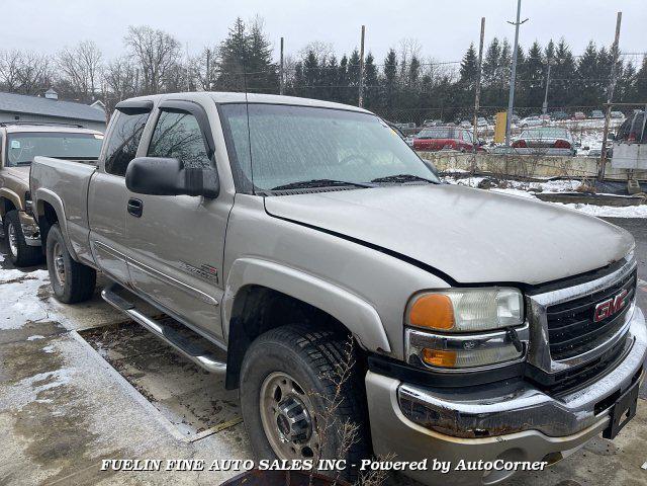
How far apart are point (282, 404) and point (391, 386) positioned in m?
0.71

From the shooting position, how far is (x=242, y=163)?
9.03 feet

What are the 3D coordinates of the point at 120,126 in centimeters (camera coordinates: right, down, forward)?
(-160, -92, 404)

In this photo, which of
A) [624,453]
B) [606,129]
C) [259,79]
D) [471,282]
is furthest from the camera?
[606,129]

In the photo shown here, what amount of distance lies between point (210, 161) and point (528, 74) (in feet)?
79.3

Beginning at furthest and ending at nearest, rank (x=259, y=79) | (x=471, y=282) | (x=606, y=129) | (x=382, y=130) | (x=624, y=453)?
(x=606, y=129) > (x=259, y=79) > (x=382, y=130) > (x=624, y=453) > (x=471, y=282)

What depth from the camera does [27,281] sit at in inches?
233

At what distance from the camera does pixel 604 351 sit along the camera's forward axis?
7.17 ft

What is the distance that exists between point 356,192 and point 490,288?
1.09 m

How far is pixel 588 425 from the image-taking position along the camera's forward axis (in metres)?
2.03

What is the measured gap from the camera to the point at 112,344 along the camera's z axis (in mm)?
4242

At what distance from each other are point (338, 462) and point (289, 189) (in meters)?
1.35

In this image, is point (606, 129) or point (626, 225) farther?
point (606, 129)

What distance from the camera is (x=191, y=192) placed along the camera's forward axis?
263 centimetres

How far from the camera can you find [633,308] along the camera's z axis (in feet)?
8.70

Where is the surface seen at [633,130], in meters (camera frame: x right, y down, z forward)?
(7.44, -2.71, 12.30)

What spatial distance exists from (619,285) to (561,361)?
1.96 ft

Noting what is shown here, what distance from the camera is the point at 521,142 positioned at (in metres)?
16.9

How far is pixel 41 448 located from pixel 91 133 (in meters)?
5.72

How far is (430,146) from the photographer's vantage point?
21.5 metres

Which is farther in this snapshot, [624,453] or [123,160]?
[123,160]

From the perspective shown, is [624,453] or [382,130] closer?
[624,453]

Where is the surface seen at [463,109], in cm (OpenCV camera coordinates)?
(456, -433, 1670)
